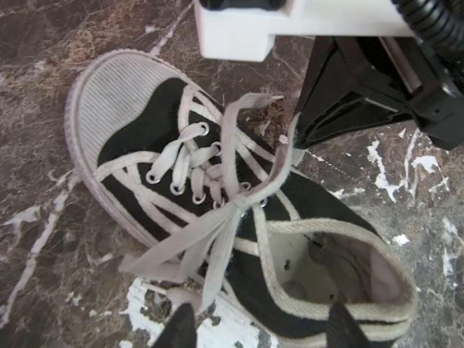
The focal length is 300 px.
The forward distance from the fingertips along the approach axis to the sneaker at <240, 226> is 0.064 meters.
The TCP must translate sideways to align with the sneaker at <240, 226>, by 0.008 meters left.
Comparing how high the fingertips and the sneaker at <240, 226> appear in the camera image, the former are lower.
